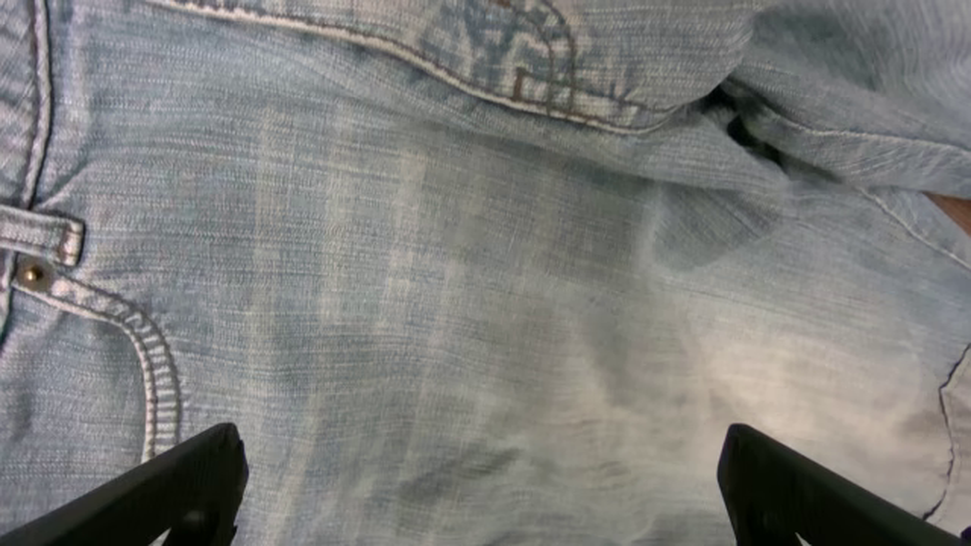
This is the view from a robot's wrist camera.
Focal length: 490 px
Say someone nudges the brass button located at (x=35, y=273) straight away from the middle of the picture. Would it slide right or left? Left.
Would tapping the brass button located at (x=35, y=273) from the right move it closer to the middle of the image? No.
